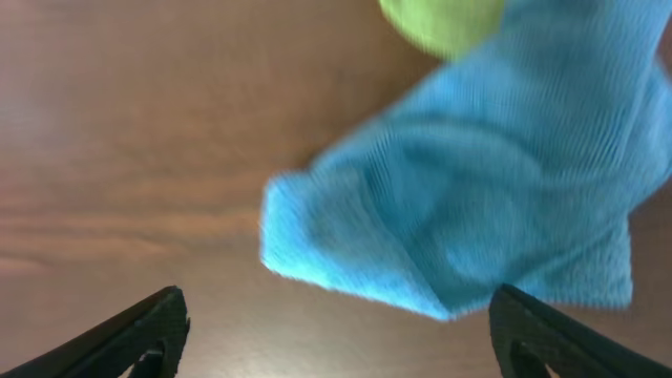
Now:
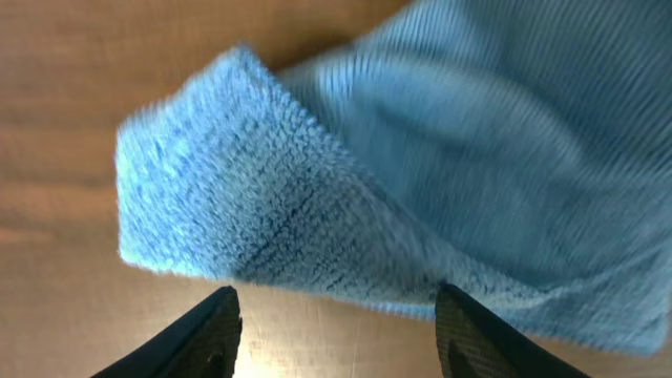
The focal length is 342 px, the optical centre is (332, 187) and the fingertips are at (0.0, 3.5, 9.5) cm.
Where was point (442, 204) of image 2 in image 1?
[457, 211]
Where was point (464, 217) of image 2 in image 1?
[474, 219]
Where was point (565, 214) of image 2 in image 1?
[542, 210]
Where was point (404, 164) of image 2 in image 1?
[428, 189]
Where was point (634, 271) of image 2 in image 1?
[598, 245]
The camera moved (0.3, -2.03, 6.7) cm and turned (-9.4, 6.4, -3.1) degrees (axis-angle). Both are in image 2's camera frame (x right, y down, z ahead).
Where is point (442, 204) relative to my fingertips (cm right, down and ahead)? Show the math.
In image 1: (457, 211)
Lens distortion: small
Corrected for the turn = (457, 211) rotated by (9.4, -6.4, 3.1) degrees = (415, 160)
Disparity in y = 160 - 204 = -44 px
Pixels from centre = 160 - 187 = -27 px
Depth = (focal length * move down - pixels from centre * move ahead) / disparity = (342 * (-2.03) - (-27) * 6.7) / (-44) = (-694.26 - (-180.9)) / (-44) = -513.36 / (-44) = 11.7 cm
Right of the camera = (x - centre x) * depth / focal length = (442 - 332) * 11.7 / 342 = 3.8 cm
Down from the camera = (y - centre y) * depth / focal length = (204 - 187) * 11.7 / 342 = 0.6 cm
From the fingertips = (right, down, depth) - fingertips = (3.8, 0.6, 11.7) - (0.0, 3.5, 9.5) = (3.8, -2.9, 2.2) cm
Between the fingers? no
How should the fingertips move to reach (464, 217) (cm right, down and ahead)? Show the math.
In image 1: (474, 219)
Lens distortion: small
Corrected for the turn = (474, 219) rotated by (9.4, -6.4, 3.1) degrees = (430, 169)
Disparity in y = 169 - 217 = -48 px
Pixels from centre = 169 - 187 = -18 px
Depth = (focal length * move down - pixels from centre * move ahead) / disparity = (342 * (-2.03) - (-18) * 6.7) / (-48) = (-694.26 - (-120.6)) / (-48) = -573.66 / (-48) = 12.0 cm
Right of the camera = (x - centre x) * depth / focal length = (464 - 332) * 12.0 / 342 = 4.6 cm
Down from the camera = (y - centre y) * depth / focal length = (217 - 187) * 12.0 / 342 = 1.1 cm
From the fingertips = (right, down, depth) - fingertips = (4.6, 1.1, 12.0) - (0.0, 3.5, 9.5) = (4.6, -2.4, 2.5) cm
Between the fingers? no
